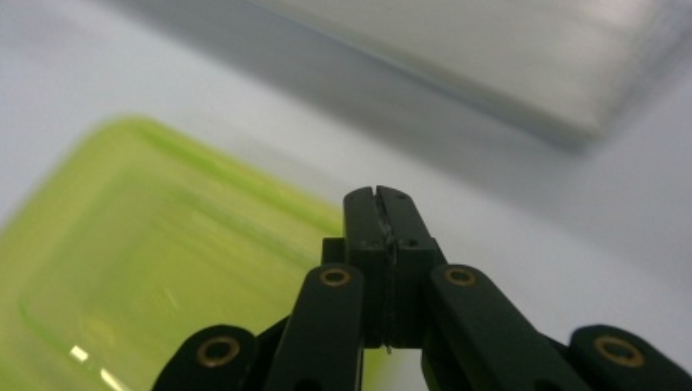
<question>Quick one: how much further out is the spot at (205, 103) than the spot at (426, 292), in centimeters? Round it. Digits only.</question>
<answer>15</answer>
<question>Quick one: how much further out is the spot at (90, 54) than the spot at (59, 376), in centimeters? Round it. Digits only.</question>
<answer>9</answer>
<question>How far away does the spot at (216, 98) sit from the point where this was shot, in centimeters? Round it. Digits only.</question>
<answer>22</answer>
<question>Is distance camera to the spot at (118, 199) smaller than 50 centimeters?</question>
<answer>yes</answer>
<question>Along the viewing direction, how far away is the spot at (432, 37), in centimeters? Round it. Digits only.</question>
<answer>20</answer>
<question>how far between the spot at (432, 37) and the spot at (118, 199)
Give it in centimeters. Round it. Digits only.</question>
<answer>20</answer>
